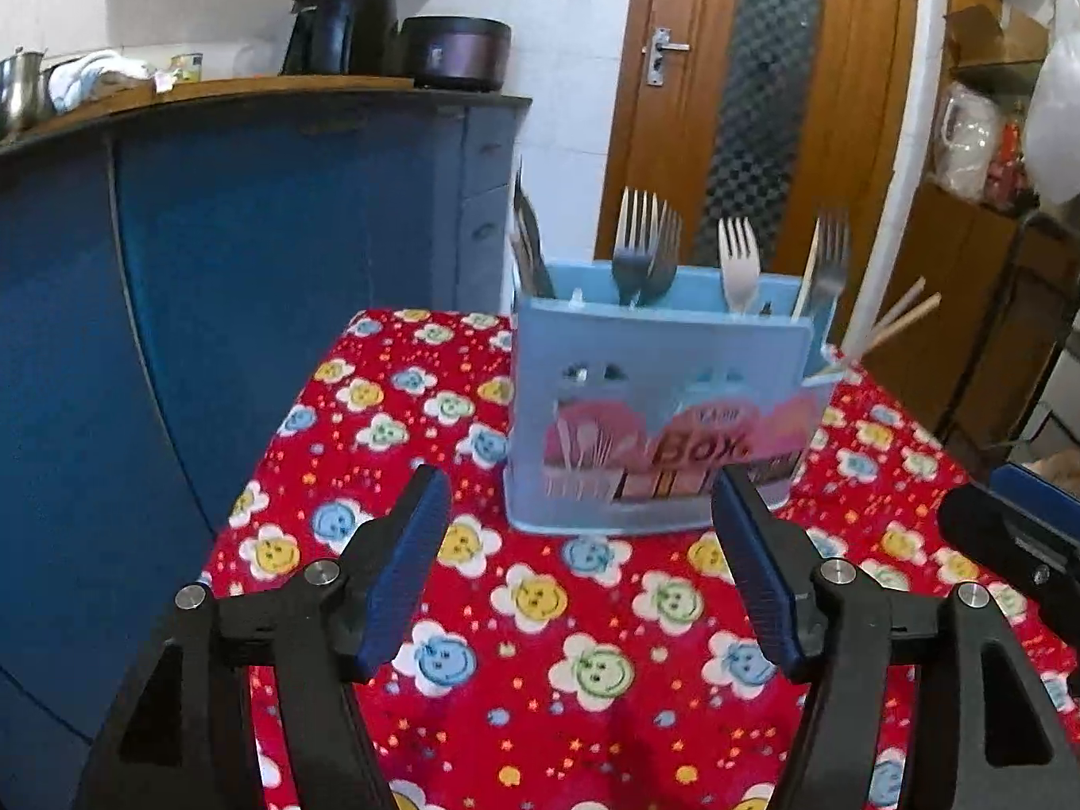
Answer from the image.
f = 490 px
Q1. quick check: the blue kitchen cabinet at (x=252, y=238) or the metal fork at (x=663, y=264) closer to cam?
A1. Going with the metal fork.

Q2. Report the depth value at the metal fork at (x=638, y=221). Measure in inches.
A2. 10.3 inches.

